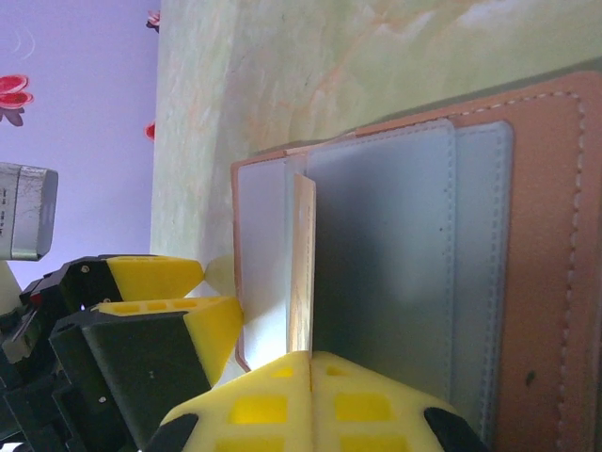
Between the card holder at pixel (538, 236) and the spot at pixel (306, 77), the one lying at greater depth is the spot at pixel (306, 77).
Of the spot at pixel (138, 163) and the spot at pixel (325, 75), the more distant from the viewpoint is the spot at pixel (138, 163).
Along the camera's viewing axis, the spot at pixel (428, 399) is 6.6 centimeters out.
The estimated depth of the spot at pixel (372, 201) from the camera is 10.1 centimeters.
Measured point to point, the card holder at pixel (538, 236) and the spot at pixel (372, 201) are 4.4 centimeters apart.
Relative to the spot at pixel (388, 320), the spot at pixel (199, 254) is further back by 18.5 centimeters.
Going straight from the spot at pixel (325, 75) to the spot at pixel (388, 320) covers 8.6 centimeters.
